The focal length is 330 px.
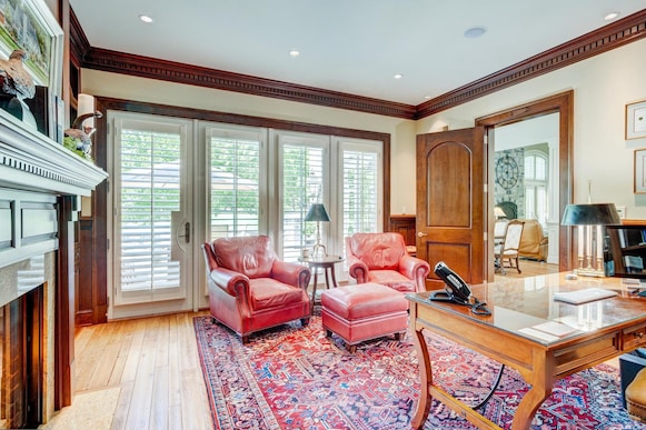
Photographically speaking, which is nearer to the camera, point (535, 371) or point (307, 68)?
point (535, 371)

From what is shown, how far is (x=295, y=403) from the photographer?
205cm

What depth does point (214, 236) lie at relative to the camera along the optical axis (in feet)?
13.2

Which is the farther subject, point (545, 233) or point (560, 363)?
point (545, 233)

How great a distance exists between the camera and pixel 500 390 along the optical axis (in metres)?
2.17

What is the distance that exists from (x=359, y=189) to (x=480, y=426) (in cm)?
374

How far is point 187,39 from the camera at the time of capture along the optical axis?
3.28 m

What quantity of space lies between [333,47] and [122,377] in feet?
11.5

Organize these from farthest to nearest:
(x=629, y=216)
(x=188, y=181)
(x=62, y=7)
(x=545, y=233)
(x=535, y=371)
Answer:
(x=545, y=233)
(x=188, y=181)
(x=629, y=216)
(x=62, y=7)
(x=535, y=371)

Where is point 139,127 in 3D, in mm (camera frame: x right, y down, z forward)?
(-2064, -985, 3662)

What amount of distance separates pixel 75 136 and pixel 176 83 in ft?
7.47

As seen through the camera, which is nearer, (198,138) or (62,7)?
(62,7)

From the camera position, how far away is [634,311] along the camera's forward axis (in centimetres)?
158

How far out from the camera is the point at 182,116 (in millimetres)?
3865

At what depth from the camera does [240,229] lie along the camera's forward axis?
164 inches

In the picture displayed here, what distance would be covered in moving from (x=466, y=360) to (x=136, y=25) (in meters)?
4.13

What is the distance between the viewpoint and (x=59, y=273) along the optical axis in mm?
1922

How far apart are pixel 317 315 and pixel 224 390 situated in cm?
175

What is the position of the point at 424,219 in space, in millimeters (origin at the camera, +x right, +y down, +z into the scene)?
(1479, 68, 4777)

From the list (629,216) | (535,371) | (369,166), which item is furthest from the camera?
(369,166)

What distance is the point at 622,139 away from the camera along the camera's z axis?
121 inches

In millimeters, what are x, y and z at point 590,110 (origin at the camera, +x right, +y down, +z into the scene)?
(2674, -1042, 3278)

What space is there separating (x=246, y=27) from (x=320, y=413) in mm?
3235
